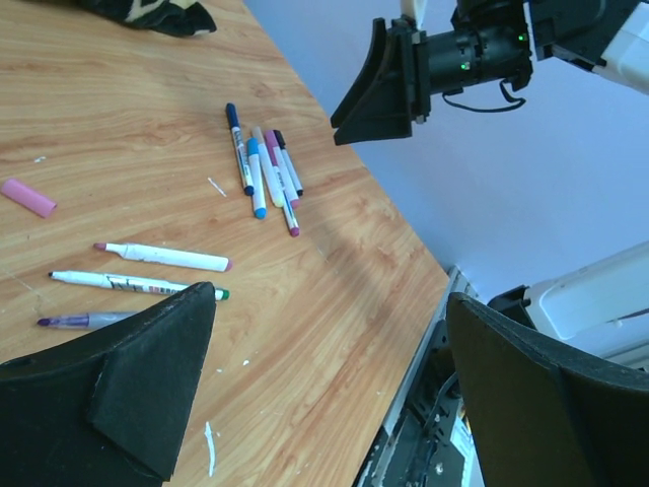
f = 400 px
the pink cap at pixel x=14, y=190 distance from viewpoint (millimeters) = 258
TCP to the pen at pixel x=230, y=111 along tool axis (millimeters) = 361
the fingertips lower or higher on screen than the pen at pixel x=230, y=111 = lower
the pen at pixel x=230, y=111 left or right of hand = left
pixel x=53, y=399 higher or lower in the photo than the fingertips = lower
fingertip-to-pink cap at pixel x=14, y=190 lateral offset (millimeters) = left 210
